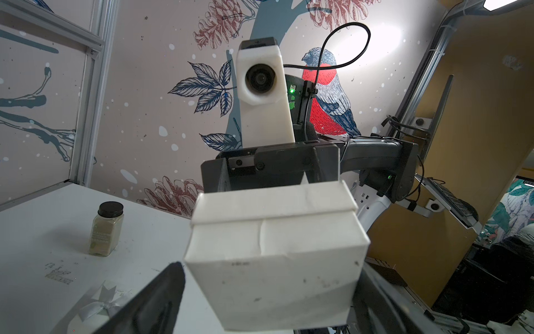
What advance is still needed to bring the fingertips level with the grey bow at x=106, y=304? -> Close to 11.3 cm.
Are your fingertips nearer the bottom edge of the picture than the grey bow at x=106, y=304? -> No.
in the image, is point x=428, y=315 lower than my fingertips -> Yes.
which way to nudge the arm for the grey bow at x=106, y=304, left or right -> I'd say left.
